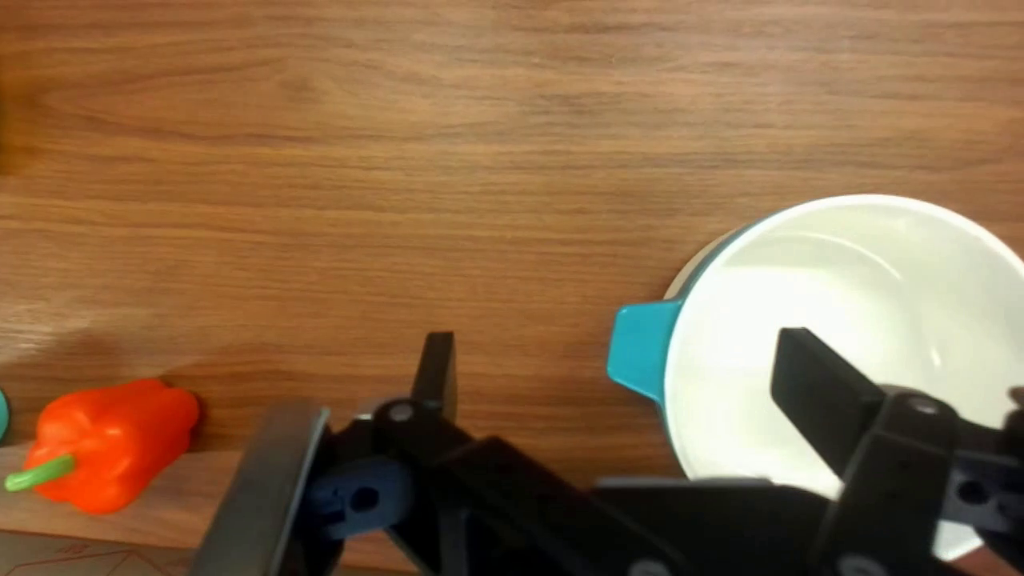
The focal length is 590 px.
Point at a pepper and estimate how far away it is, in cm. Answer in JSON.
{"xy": [121, 442], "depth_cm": 23.6}
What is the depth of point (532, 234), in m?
0.272
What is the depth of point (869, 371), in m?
0.254
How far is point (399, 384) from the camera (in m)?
0.282
